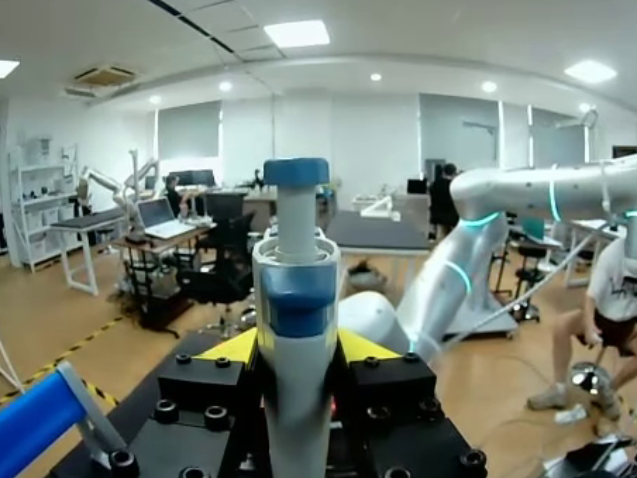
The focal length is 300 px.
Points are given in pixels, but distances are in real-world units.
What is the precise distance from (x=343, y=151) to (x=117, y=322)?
426.7 centimetres

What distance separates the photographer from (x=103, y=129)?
163.02 inches

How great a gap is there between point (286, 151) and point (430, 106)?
271.8 cm

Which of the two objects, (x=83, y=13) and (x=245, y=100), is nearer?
(x=83, y=13)

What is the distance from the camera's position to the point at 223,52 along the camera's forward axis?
2964 mm

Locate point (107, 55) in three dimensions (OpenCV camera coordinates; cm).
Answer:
(-232.5, -202.7, 224.9)

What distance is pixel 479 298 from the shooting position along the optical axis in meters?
2.239

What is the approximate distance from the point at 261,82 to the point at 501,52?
3.444 meters

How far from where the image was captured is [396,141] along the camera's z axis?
488.4 centimetres

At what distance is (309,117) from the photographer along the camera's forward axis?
16.071 ft

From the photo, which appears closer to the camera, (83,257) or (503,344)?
(503,344)

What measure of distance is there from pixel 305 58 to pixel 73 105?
3920 millimetres

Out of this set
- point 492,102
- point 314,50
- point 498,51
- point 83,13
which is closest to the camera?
point 83,13

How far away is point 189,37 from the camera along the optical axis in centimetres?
233.7

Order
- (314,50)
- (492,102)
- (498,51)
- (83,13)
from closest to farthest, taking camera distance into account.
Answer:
(83,13) → (498,51) → (314,50) → (492,102)

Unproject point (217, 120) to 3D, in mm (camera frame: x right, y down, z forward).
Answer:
(-1846, -2184, 5009)

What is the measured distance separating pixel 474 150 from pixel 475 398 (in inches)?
181.03

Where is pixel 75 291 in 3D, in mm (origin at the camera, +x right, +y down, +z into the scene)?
(-2633, 633, 2453)

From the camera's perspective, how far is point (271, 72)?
363.8 cm

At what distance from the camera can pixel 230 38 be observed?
2.556 meters

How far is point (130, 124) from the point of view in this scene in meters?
4.785

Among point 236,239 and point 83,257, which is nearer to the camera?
point 236,239

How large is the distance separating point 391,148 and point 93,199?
526.7 cm
